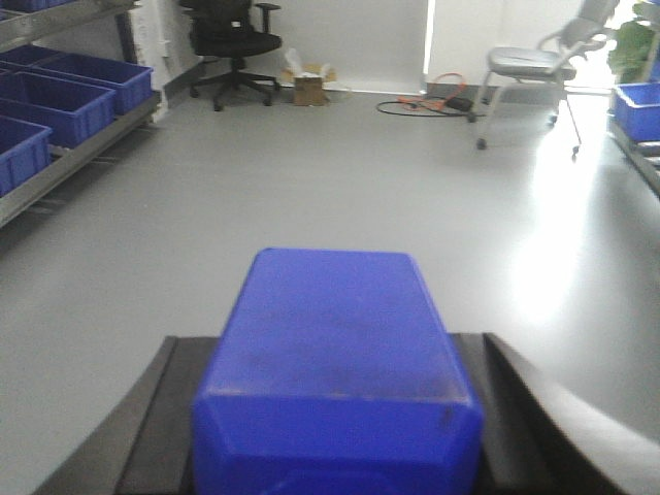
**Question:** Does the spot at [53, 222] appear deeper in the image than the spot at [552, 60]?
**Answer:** no

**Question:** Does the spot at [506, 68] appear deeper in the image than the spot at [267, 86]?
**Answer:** no

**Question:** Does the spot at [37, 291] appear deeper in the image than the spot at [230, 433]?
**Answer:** yes

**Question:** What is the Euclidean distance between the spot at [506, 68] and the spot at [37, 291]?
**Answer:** 233 cm

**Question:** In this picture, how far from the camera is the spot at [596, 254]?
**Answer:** 191 cm

